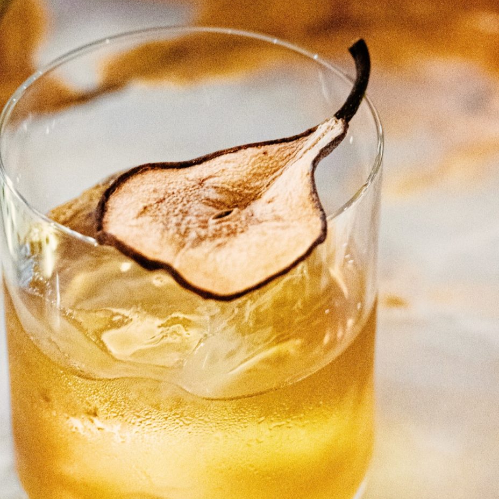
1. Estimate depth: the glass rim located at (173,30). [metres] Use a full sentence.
The z-distance from the camera to the glass rim located at (173,30) is 0.419 metres.
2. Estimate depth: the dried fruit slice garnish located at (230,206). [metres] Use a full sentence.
The z-distance from the camera to the dried fruit slice garnish located at (230,206) is 0.374 metres.
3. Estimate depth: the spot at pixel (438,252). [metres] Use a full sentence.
The z-distance from the camera to the spot at pixel (438,252) is 0.503 metres.
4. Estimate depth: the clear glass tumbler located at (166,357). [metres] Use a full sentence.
The z-distance from the camera to the clear glass tumbler located at (166,357) is 0.392 metres.
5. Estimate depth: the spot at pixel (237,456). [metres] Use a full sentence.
The z-distance from the camera to the spot at pixel (237,456) is 0.389 metres.
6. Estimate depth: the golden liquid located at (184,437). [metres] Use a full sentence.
The z-distance from the camera to the golden liquid located at (184,437) is 0.384 metres.
